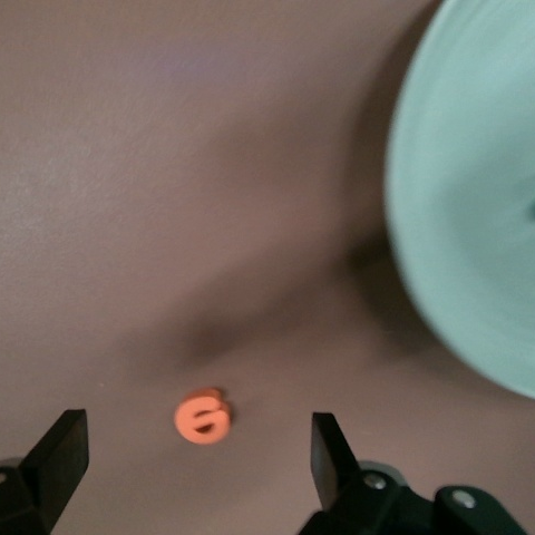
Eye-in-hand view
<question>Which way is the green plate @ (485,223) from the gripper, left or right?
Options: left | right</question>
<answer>right</answer>
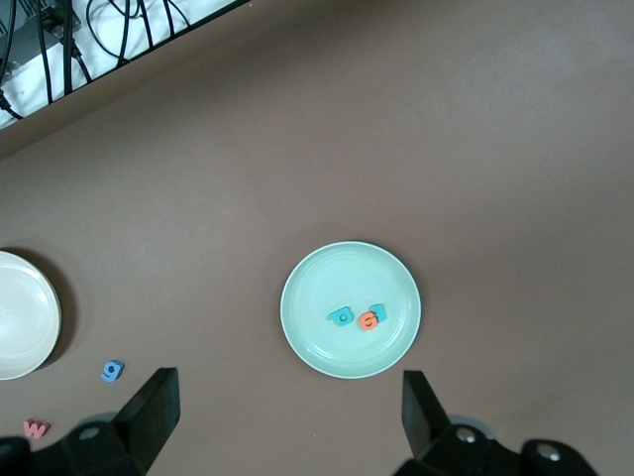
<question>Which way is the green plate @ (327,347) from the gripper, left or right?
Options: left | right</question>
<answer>right</answer>
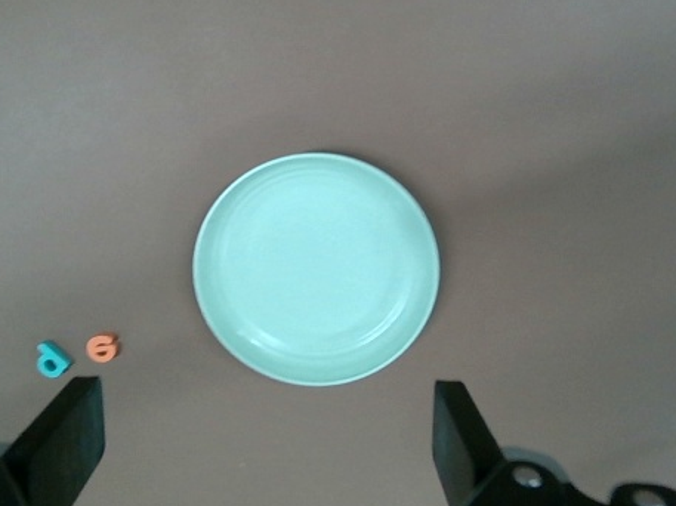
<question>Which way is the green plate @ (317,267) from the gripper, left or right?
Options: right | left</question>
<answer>right</answer>
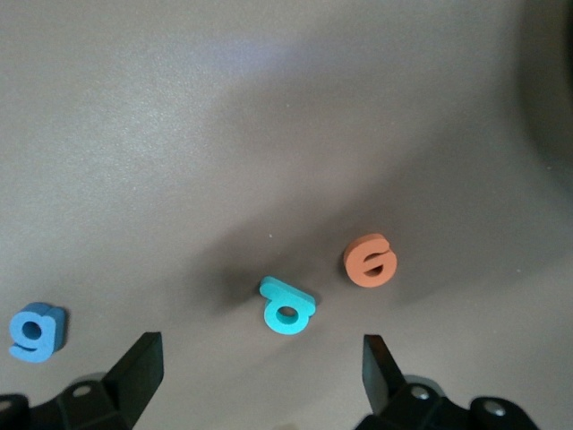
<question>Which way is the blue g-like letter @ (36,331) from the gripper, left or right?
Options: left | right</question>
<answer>left</answer>
